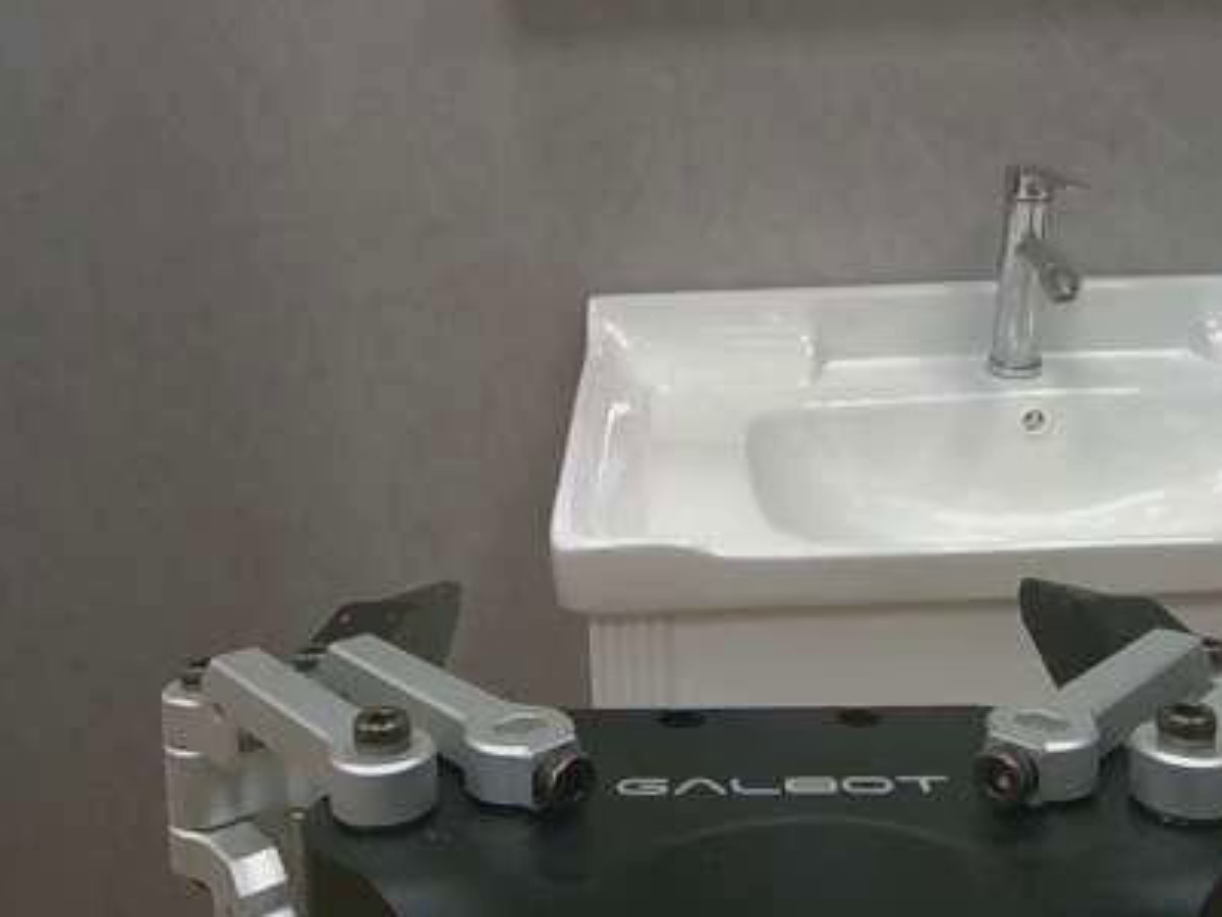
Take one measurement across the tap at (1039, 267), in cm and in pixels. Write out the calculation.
Real span: about 19.2 cm
Edge pixels: (1031, 376), (1047, 172)
Apparent span = sqrt((1047 - 1031)^2 + (376 - 172)^2) = 205 px
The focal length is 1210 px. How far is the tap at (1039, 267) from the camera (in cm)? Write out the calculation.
Depth = focal length * real span / apparent span = 1210 * 19.2 / 205 = 113.3 cm
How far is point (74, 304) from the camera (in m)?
1.160
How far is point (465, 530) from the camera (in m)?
1.237
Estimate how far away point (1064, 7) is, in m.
1.091
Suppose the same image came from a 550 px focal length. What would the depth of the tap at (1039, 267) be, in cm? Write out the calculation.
Depth = focal length * real span / apparent span = 550 * 19.2 / 205 = 51.5 cm
